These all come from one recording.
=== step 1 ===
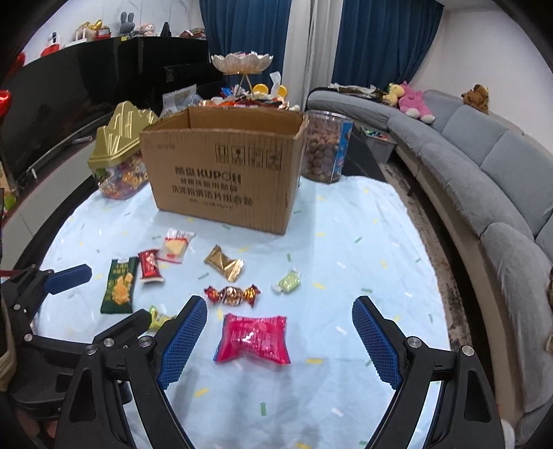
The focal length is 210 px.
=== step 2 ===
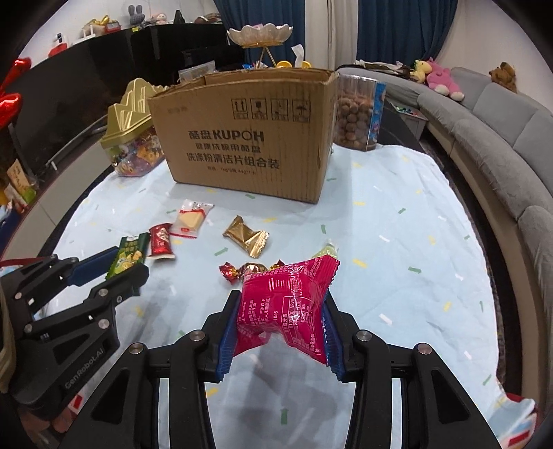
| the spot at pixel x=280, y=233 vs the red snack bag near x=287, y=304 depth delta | 151 millimeters |
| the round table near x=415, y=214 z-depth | 249 millimeters |
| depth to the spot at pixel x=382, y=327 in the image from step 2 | 163 millimeters |
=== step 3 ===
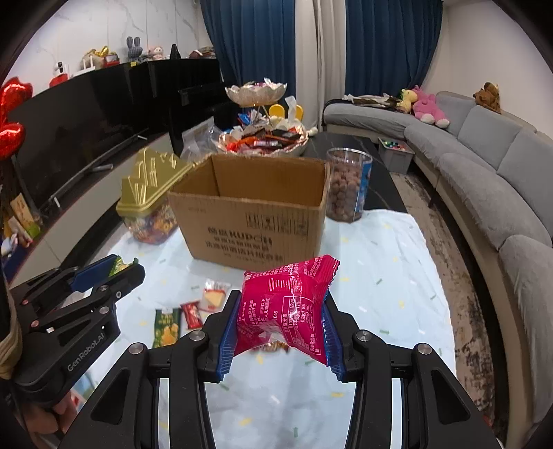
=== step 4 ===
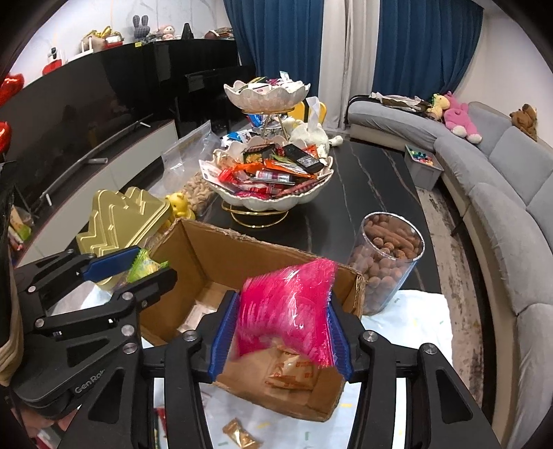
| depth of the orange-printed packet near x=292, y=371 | 233 millimeters |
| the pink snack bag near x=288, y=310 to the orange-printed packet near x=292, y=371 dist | 198 millimeters |
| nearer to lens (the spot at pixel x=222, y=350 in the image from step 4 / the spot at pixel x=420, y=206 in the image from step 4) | the spot at pixel x=222, y=350 in the image from step 4 |
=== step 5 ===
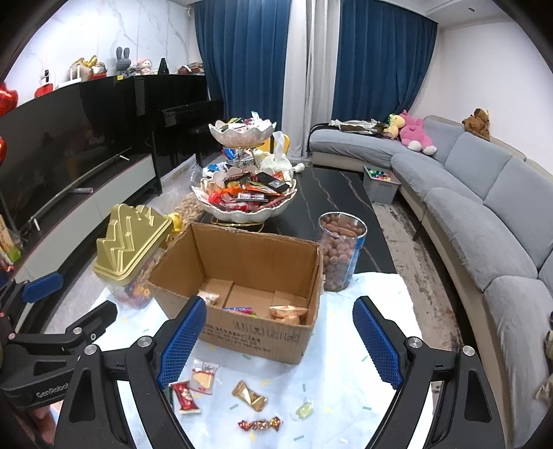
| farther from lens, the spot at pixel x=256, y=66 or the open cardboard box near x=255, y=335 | the spot at pixel x=256, y=66 |
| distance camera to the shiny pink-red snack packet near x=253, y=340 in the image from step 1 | 181 millimeters |
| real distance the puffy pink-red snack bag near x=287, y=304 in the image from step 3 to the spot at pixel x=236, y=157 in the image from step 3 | 356 millimeters |
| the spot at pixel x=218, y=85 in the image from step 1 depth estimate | 1929 millimeters |
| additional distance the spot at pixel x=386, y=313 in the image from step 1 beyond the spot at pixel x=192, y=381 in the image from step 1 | 69 millimeters |
